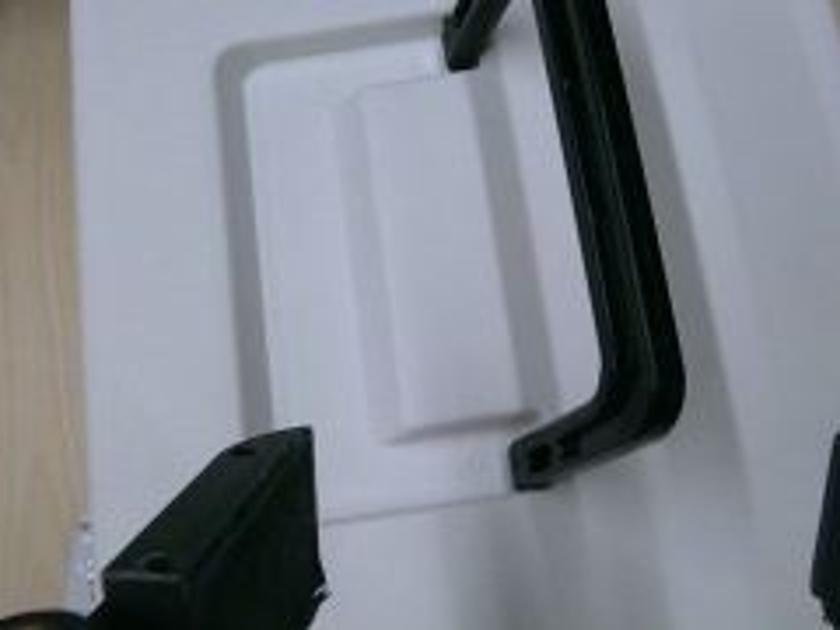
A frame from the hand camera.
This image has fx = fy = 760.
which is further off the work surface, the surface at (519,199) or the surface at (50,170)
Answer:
The surface at (519,199) is higher.
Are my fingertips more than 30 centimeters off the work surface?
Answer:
nope
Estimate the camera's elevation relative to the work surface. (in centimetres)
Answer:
It's 29.6 centimeters up.
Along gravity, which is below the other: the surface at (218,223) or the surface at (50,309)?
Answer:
The surface at (50,309) is lower.
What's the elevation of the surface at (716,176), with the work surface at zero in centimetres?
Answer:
It's 14.9 centimeters up.
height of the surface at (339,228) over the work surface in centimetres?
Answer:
Its height is 14.2 centimeters.
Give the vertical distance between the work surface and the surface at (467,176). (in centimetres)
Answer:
Its height is 14.5 centimeters.
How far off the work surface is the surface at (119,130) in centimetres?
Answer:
Its height is 14.6 centimeters.
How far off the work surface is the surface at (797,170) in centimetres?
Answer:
Its height is 15.0 centimeters.
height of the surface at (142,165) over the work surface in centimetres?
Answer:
Its height is 14.7 centimeters.
